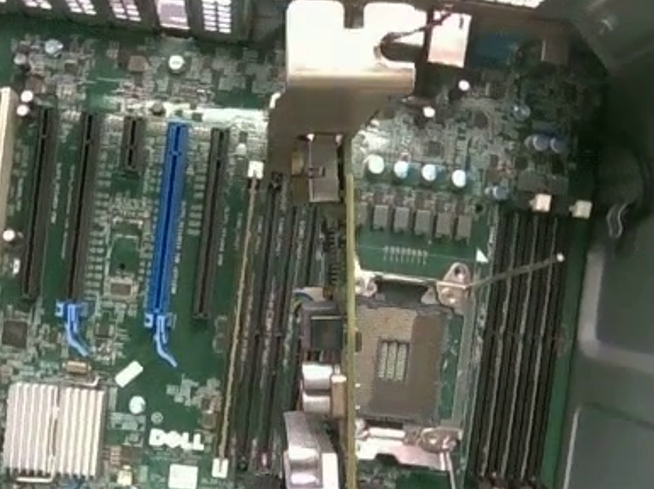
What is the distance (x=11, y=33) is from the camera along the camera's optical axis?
313mm

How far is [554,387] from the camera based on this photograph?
13.37 inches

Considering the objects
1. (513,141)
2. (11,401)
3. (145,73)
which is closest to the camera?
(11,401)

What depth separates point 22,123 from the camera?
310 millimetres

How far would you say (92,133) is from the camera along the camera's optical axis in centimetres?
31.0

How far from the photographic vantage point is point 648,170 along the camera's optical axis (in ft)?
1.014

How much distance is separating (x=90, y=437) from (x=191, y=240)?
0.104 metres

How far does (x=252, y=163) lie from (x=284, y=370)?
0.099m

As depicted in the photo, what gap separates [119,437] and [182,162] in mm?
135

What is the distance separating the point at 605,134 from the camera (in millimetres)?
345

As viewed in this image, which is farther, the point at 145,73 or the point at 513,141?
the point at 513,141

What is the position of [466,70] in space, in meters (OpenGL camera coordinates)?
(0.068, 0.085, -0.342)

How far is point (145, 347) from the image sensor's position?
31.4cm

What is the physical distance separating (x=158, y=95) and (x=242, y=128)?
0.140 feet

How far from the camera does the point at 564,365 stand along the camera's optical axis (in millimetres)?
342

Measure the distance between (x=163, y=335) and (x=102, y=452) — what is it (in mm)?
66

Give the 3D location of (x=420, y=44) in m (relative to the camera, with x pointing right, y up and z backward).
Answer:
(0.041, 0.088, -0.308)

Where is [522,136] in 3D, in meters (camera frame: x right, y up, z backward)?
(0.096, 0.053, -0.344)

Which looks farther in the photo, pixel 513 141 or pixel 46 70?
pixel 513 141

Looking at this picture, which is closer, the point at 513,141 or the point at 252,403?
the point at 252,403

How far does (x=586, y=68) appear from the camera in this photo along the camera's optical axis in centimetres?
35.0

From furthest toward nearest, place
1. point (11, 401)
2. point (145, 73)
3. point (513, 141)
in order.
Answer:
point (513, 141)
point (145, 73)
point (11, 401)

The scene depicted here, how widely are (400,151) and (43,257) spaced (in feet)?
0.588
